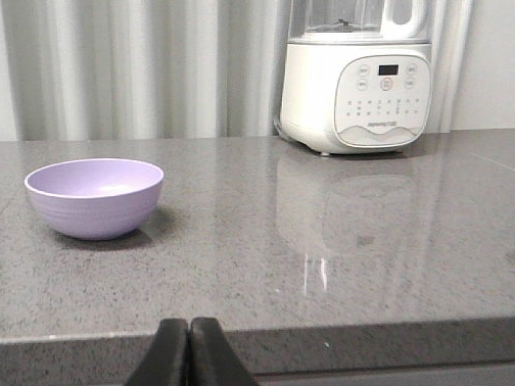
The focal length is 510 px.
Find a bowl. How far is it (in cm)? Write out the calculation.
Location: (94, 198)
Opposite edges: (30, 199), (157, 199)
Size in pixels = 157 - 30 = 127 px
Actual size ~ 11.6 cm
Depth = focal length * actual size / size in pixels = 510 * 11.6 / 127 = 46.6 cm
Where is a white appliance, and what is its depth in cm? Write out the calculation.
Location: (358, 76)
Opposite edges: (285, 77), (430, 77)
Size in pixels = 430 - 285 = 145 px
Actual size ~ 21.5 cm
Depth = focal length * actual size / size in pixels = 510 * 21.5 / 145 = 75.6 cm
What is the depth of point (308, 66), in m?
0.764
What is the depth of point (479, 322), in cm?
37.0
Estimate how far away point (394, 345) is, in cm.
37.1
